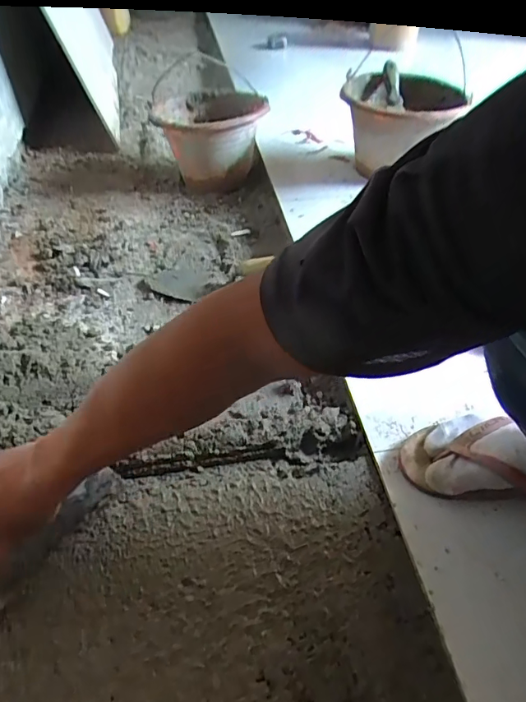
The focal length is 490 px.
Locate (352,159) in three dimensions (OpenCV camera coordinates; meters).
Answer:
(0.214, -0.462, 1.169)

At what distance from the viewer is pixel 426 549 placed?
51.3cm

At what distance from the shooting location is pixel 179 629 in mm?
458

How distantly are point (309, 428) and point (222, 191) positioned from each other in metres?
0.730

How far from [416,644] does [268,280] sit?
38.5cm

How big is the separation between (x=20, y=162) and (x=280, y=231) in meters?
0.754

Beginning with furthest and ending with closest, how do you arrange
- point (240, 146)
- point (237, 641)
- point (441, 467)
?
point (240, 146) > point (441, 467) > point (237, 641)

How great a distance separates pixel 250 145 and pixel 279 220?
22.8cm

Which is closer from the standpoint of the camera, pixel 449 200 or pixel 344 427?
pixel 449 200

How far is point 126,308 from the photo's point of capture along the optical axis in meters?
0.864

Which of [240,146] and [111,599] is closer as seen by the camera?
[111,599]

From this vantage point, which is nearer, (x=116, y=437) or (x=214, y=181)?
(x=116, y=437)

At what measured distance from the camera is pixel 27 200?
1.146 meters

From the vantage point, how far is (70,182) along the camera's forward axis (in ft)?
4.017

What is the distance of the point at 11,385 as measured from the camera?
2.178ft

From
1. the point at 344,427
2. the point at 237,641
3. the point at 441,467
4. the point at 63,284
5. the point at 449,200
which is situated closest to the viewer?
the point at 449,200

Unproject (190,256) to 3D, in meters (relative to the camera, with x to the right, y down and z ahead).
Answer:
(-0.146, -0.191, 0.976)

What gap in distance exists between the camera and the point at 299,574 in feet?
1.628

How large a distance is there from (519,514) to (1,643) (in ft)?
1.782

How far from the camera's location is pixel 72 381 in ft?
2.166

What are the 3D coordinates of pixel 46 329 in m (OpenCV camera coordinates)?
(-0.357, -0.036, 0.801)

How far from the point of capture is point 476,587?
0.488 m

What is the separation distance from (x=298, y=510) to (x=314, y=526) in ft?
0.082
